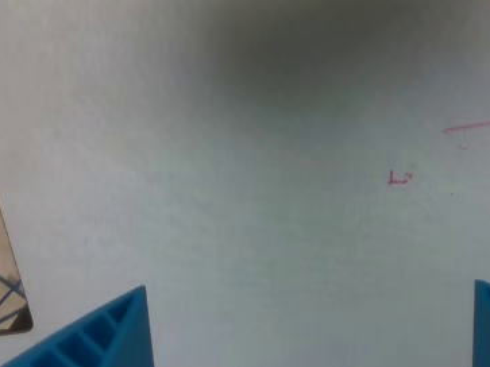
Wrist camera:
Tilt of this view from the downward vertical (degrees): 19°
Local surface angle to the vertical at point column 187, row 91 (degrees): 90°
